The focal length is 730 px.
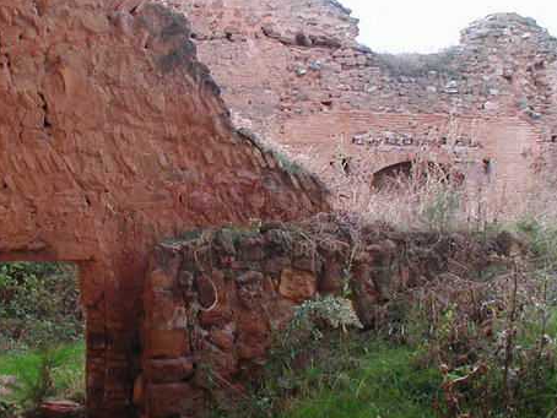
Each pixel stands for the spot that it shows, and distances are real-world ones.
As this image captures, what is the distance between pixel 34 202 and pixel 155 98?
50.1 inches

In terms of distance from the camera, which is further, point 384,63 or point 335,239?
point 384,63

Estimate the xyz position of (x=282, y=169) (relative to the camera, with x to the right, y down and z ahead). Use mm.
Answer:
(33, -330, 6159)

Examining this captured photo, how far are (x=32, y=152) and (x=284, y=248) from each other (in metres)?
2.12

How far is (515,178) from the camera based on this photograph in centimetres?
1522

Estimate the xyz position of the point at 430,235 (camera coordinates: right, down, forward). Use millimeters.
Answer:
(1168, 201, 5869)

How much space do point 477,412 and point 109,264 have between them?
118 inches

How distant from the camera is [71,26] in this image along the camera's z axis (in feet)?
18.7

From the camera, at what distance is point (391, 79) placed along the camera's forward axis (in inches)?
561

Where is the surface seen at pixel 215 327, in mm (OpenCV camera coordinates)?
(-461, 855, 5370)

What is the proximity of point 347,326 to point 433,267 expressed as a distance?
32.8 inches

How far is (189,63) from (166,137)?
648 millimetres

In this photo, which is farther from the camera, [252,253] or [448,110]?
[448,110]

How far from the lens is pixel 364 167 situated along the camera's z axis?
14.0 m

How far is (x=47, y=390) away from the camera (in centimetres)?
704

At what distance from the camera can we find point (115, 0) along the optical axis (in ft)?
18.9

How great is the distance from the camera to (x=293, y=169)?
624 cm

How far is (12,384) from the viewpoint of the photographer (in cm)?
772

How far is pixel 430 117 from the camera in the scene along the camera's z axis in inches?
570

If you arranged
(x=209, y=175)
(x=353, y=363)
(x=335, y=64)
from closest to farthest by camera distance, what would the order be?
(x=353, y=363) < (x=209, y=175) < (x=335, y=64)

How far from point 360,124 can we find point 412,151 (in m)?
1.13

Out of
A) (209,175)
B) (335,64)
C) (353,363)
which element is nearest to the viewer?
(353,363)

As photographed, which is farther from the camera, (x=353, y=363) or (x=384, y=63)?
(x=384, y=63)
